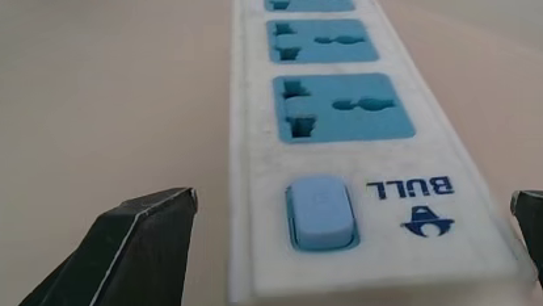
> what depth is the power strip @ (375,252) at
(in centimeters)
About 8.8cm.
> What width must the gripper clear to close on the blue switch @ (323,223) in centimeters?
About 1.1cm.
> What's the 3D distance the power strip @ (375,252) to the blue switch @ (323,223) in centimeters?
About 1.0cm.
